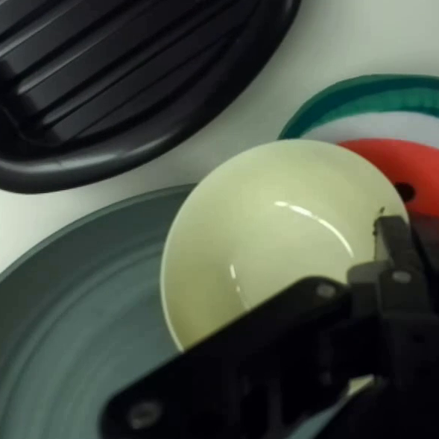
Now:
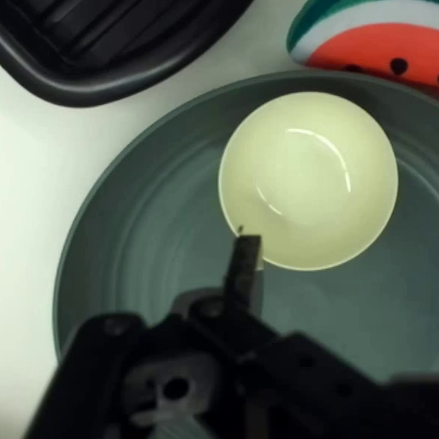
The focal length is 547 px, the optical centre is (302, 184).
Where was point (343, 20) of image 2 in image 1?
[340, 130]
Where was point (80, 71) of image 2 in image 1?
[34, 150]
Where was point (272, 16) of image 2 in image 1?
[266, 116]
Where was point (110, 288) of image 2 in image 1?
[24, 415]
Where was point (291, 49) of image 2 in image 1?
hidden
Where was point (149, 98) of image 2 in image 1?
[111, 191]
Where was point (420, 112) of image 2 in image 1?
hidden
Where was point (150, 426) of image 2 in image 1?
on the gripper
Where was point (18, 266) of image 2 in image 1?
out of view
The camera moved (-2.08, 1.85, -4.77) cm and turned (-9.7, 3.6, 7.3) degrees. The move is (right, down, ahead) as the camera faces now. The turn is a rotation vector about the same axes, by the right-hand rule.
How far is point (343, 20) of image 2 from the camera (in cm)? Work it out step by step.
Match in image 1: (340, 130)
Lens distortion: small
Without the rotation = (340, 130) rotated by (9.7, -3.6, -7.3) degrees = (293, 32)
Disparity in x = 293 − 343 = -50 px
Pixels from centre = 293 − 302 = -9 px
Depth = (focal length × move right − pixels from centre × move ahead) ÷ disparity = (547 × (-2.08) − (-9) × (-4.77)) ÷ (-50) = (-1137.76 − 42.93) ÷ (-50) = -1180.69 ÷ (-50) = 23.6 cm
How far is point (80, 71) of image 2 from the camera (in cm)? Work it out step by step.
Match in image 1: (34, 150)
Lens distortion: small
Without the rotation = (34, 150) rotated by (9.7, -3.6, -7.3) degrees = (-24, 92)
Disparity in x = -24 − 80 = -104 px
Pixels from centre = -24 − 302 = -326 px
Depth = (focal length × move right − pixels from centre × move ahead) ÷ disparity = (547 × (-2.08) − (-326) × (-4.77)) ÷ (-104) = (-1137.76 − 1555.02) ÷ (-104) = -2692.78 ÷ (-104) = 25.9 cm
